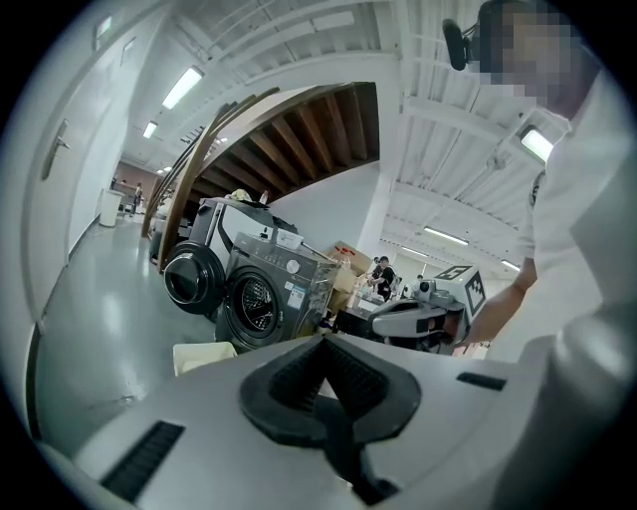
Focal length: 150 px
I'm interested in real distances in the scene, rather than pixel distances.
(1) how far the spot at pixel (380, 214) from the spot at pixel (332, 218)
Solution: around 118.8 cm
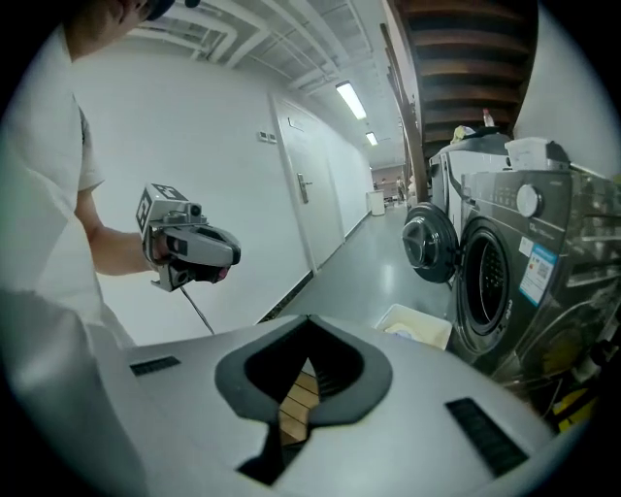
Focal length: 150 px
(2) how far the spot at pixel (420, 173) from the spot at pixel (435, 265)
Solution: around 149.1 cm
